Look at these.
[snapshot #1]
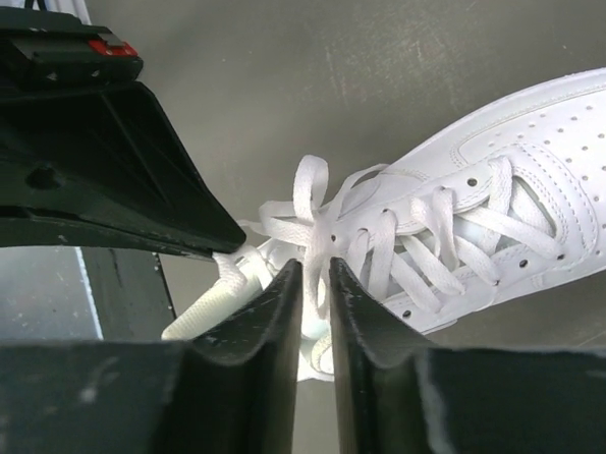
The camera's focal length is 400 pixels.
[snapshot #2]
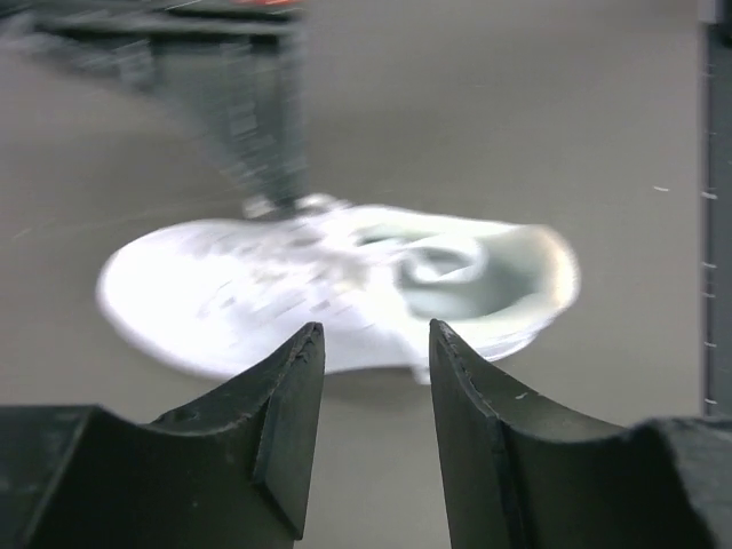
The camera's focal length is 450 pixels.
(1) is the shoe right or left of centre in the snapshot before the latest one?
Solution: right
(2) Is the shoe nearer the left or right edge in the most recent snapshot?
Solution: left
